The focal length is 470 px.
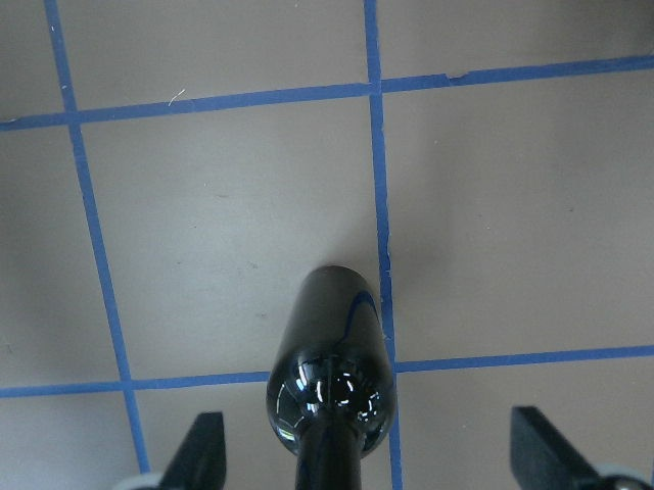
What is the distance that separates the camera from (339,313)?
0.954 ft

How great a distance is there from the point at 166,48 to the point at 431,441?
15.95 inches

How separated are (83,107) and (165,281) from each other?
0.503 feet

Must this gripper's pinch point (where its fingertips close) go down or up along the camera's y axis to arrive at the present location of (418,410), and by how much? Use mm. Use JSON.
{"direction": "down", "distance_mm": 94}

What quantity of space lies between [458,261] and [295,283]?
0.138 metres

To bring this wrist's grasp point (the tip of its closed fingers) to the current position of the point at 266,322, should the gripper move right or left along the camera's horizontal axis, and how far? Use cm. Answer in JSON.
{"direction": "left", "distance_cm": 6.9}

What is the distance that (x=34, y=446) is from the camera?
17.70 inches

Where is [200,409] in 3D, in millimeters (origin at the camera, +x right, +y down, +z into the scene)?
(-122, 155, 435)

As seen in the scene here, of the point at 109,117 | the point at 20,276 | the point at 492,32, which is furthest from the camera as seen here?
the point at 20,276

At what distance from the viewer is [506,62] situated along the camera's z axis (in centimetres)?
35.5

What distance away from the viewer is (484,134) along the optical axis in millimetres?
368

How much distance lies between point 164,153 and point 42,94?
0.104 meters

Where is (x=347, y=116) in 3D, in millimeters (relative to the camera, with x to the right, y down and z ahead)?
(12, -98, 368)

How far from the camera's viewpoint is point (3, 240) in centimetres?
40.0

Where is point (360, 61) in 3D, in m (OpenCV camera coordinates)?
(0.021, -0.137, 0.358)

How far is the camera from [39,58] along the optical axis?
1.192 ft

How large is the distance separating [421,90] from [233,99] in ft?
0.477

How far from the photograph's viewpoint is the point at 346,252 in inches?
15.55

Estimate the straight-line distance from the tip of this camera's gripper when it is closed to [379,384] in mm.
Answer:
86

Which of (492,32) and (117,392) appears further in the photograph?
(117,392)

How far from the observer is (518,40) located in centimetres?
35.1

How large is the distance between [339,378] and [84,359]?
301mm

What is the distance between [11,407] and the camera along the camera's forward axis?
1.444 feet

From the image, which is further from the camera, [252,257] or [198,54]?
[252,257]

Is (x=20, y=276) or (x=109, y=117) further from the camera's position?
(x=20, y=276)

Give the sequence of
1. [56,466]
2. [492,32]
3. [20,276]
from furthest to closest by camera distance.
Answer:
[56,466], [20,276], [492,32]

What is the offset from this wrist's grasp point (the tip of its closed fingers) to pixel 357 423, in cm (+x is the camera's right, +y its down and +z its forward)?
(0.1, 2.7, 6.7)
